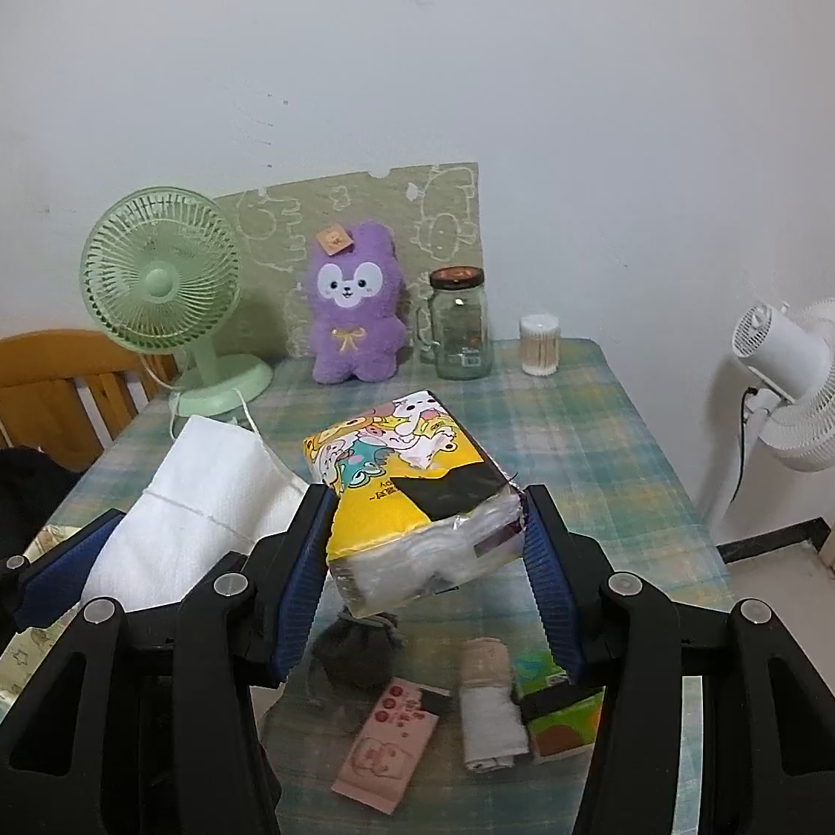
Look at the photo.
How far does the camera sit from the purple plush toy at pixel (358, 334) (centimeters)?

60.4 cm

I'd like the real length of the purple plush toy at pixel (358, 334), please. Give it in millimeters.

218 mm

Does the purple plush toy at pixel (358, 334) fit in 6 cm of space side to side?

no

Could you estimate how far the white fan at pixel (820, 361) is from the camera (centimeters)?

49.3 cm

